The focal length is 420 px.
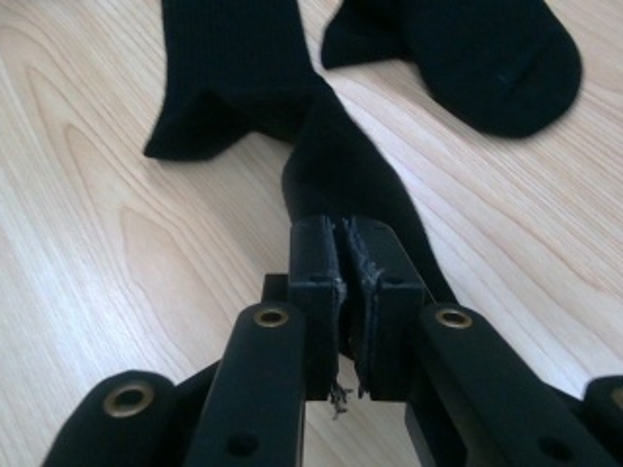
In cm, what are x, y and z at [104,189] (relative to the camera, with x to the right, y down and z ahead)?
(-9.3, -2.0, 18.6)

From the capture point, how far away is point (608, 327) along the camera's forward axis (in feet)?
0.53

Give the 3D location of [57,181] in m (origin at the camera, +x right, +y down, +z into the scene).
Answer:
(-0.116, -0.024, 0.188)

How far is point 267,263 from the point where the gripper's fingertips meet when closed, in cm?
6.3

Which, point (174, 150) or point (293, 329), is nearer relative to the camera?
point (293, 329)

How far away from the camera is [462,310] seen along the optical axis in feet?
0.25

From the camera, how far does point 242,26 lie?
221 mm

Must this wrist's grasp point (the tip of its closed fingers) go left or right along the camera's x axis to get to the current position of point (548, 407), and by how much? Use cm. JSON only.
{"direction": "right", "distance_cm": 2.5}

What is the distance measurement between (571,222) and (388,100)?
3.78 inches

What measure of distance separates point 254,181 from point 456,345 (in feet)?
0.45

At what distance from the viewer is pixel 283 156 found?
0.19m

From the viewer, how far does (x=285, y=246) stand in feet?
0.57

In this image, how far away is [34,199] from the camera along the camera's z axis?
0.604 feet

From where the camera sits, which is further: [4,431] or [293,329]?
[4,431]

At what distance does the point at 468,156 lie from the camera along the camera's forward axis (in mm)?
191

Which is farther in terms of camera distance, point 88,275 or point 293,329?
point 88,275

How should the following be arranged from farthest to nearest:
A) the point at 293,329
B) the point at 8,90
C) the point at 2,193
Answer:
the point at 8,90 > the point at 2,193 > the point at 293,329

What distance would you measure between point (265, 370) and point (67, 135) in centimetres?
19.0

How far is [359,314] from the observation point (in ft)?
0.28

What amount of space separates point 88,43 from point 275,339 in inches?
8.96

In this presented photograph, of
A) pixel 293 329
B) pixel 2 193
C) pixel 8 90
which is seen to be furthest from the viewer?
pixel 8 90

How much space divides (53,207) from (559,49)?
0.815ft

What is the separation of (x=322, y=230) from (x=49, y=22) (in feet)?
0.76

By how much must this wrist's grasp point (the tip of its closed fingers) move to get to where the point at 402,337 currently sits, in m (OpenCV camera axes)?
(0.012, 0.013, -0.033)

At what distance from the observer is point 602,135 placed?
0.20 meters

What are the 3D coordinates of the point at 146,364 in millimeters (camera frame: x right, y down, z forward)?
(-61, 49, 155)

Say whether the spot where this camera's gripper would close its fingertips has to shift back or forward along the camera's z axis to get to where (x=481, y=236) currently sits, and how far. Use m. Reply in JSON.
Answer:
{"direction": "forward", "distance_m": 0.063}
